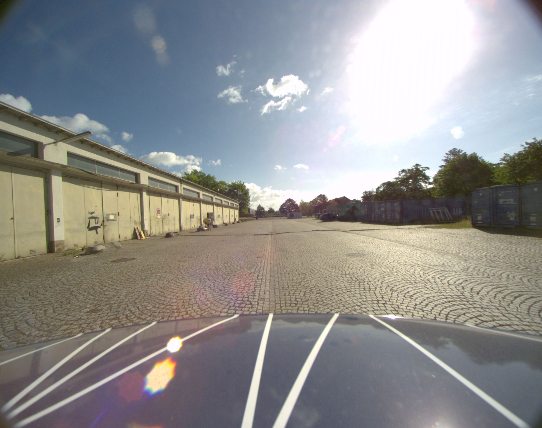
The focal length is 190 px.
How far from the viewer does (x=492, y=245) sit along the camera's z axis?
7.71 m

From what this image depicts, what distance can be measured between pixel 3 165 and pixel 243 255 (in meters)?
9.41

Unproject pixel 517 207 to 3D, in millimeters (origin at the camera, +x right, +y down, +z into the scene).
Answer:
(13729, -365, 10777)

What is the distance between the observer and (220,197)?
3606cm

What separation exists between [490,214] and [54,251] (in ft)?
77.5

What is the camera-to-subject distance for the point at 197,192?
25.6 metres

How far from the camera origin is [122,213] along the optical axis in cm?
1269

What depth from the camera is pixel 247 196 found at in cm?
6109

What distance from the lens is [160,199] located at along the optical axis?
17.1 metres

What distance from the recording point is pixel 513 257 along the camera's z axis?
5.98 meters

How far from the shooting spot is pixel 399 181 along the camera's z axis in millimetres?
52929

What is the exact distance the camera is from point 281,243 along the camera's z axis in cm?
1113

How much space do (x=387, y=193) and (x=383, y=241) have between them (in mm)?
49697

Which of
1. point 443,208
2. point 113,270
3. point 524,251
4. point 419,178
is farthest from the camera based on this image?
point 419,178

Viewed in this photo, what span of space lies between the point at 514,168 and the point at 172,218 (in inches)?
1655

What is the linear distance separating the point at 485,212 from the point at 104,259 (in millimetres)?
20994

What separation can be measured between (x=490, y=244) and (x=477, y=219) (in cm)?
701

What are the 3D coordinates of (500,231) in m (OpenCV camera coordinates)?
(13.31, 1.02, 11.22)

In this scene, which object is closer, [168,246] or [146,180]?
[168,246]

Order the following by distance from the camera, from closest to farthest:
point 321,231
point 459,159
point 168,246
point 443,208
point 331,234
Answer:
point 168,246
point 331,234
point 321,231
point 443,208
point 459,159

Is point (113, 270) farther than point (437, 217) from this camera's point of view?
No

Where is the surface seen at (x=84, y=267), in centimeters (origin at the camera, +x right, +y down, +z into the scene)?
(-632, 181, 659)

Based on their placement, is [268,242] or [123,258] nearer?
[123,258]
